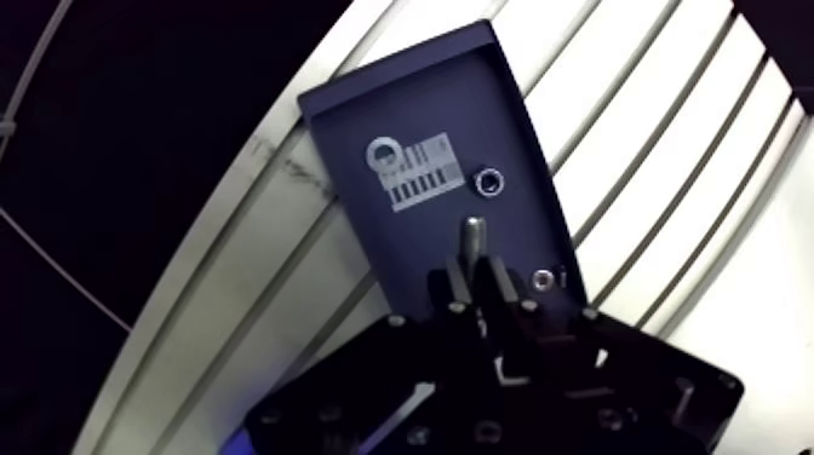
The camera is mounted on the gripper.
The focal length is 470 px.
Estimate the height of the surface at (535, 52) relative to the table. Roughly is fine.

Approximately 0.00m.

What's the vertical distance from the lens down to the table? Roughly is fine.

Approximately 0.31m.

